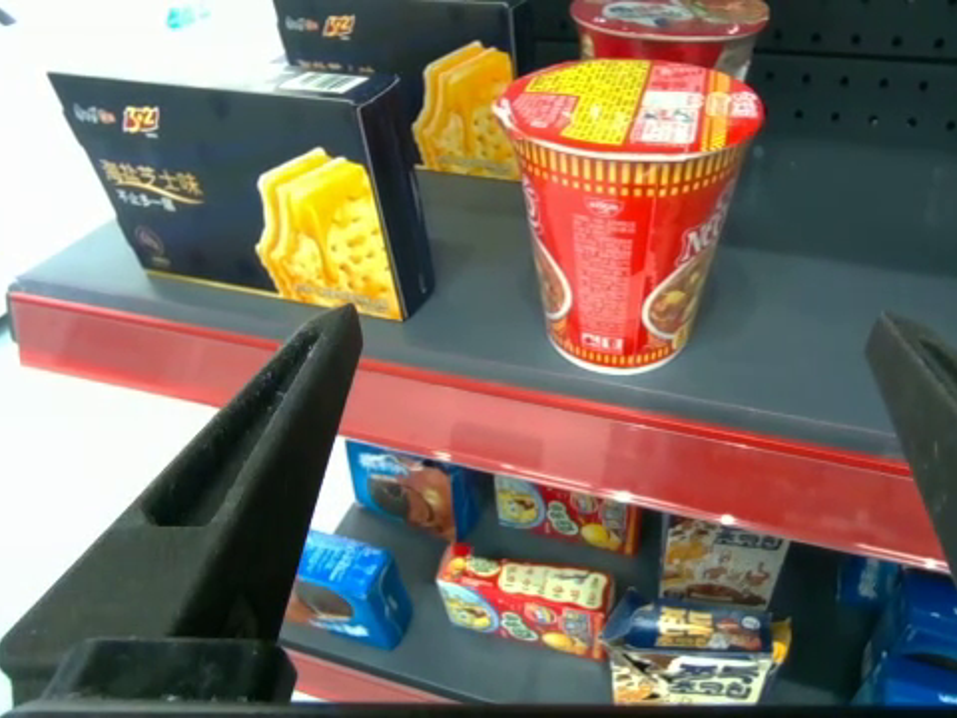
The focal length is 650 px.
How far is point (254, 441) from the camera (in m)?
0.09
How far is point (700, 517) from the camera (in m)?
0.26
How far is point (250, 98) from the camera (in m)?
0.24
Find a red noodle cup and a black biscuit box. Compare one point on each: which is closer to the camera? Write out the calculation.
Red noodle cup: at (631, 128), depth ≈ 20.7 cm
Black biscuit box: at (250, 160), depth ≈ 26.1 cm
Depths: 20.7 < 26.1
Closer to the camera: red noodle cup
